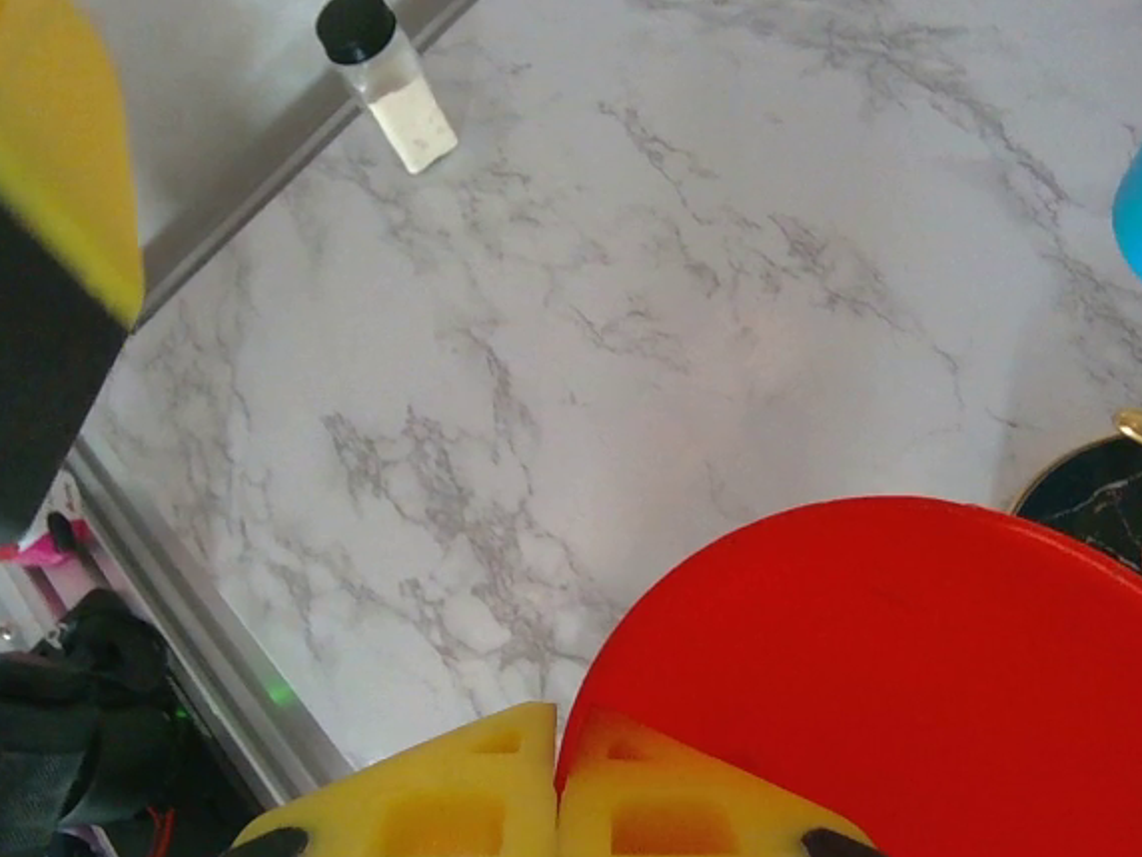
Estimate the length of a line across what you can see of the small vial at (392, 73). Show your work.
True span ≈ 4.0 cm
Endpoints: (360, 96), (418, 57)
Span in pixels = √((418 − 360)² + (96 − 57)²) = 70 px
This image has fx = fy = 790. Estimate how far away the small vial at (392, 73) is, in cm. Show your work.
Depth = focal length × true span ÷ span in pixels = 790 × 4.0 ÷ 70 = 45.1 cm
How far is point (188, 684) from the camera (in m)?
0.435
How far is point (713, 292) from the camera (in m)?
0.436
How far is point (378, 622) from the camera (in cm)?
41.9
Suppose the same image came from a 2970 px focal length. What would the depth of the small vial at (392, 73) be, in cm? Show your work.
Depth = focal length × true span ÷ span in pixels = 2970 × 4.0 ÷ 70 = 169.7 cm
